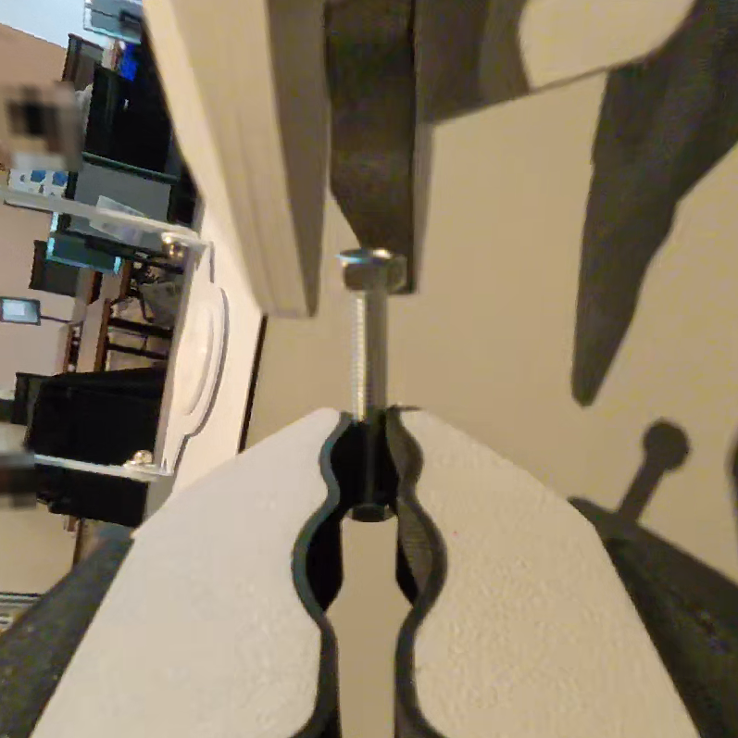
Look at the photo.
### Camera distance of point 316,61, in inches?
3.2in from the camera.

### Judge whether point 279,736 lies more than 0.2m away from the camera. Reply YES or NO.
NO

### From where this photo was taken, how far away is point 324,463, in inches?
4.3in or so.

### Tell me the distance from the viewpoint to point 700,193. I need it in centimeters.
That's 14.9cm.

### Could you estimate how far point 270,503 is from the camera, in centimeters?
Roughly 10.1cm.

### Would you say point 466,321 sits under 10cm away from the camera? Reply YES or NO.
NO

